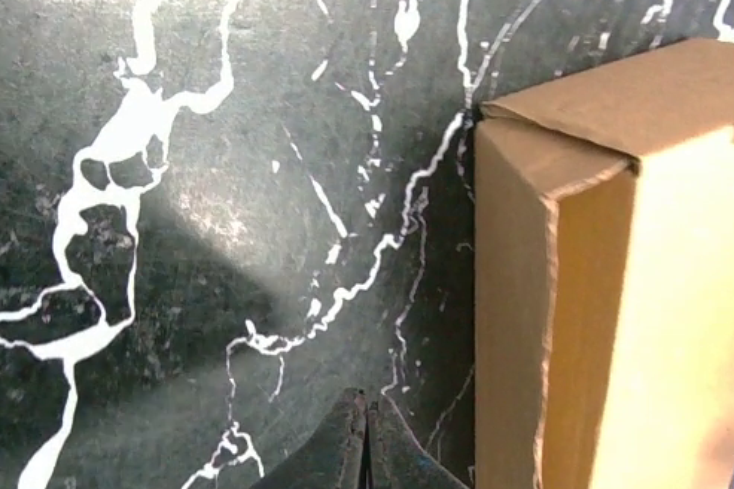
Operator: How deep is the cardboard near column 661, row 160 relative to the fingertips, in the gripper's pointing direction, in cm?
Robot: around 2.9 cm
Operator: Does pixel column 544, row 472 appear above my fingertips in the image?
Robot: no
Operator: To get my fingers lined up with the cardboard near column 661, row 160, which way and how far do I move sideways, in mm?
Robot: 61 mm right
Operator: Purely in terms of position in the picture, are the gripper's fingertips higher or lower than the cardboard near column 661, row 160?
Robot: lower
